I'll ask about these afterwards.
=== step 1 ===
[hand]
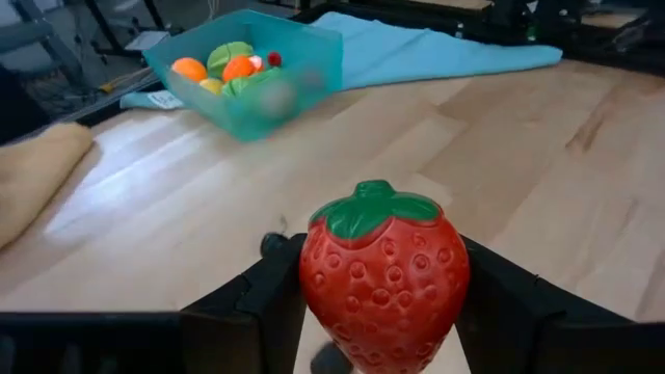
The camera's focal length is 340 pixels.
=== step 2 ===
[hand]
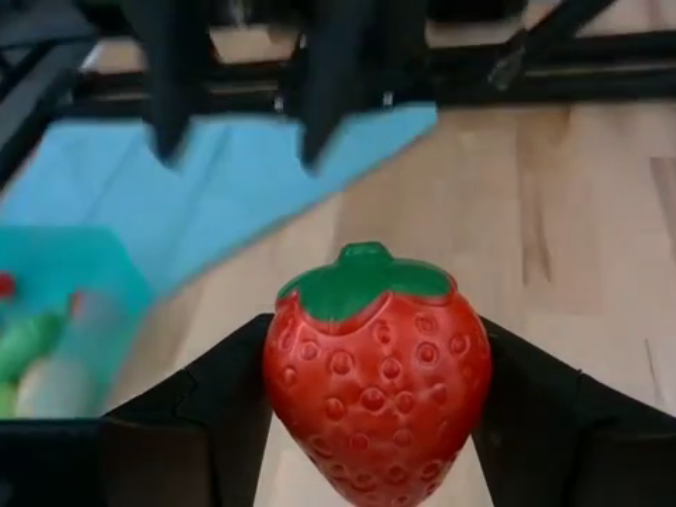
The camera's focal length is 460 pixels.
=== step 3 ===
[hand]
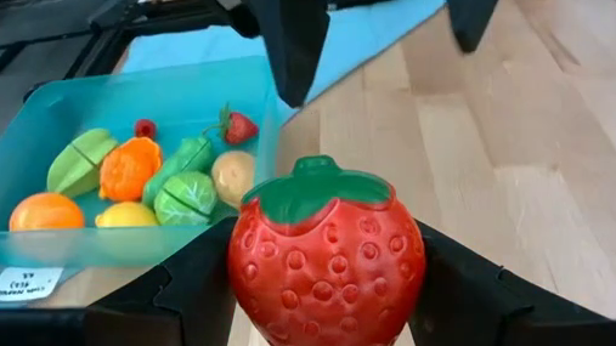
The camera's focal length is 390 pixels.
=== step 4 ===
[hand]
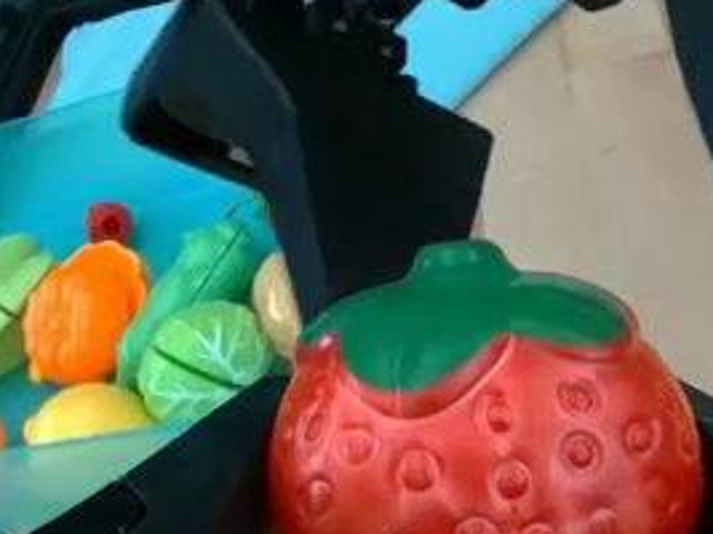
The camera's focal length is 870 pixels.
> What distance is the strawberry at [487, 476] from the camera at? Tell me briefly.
68 mm.
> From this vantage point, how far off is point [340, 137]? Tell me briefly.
The camera is 137 mm from point [340, 137].
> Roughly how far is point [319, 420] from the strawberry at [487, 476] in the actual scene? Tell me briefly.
Around 17 mm.
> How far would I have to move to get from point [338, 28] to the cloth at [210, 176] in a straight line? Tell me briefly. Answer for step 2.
Somewhere around 309 mm.
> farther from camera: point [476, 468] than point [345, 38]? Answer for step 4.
no
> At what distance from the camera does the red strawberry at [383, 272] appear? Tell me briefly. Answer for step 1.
Somewhere near 70 mm.
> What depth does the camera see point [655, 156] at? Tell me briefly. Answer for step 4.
Point [655, 156] sits about 346 mm away.
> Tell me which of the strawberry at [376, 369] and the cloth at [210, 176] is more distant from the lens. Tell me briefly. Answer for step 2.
The cloth, I'd say.
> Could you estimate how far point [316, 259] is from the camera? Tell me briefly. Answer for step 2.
Looks like 350 mm.
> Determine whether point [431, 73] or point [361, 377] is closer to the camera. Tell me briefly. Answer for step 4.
I'd say point [361, 377].
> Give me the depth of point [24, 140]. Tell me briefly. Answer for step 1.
That's 435 mm.
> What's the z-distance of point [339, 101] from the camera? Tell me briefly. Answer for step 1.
Its depth is about 441 mm.
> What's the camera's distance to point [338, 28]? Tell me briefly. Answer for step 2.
135 mm, roughly.
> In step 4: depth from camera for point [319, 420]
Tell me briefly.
About 77 mm.
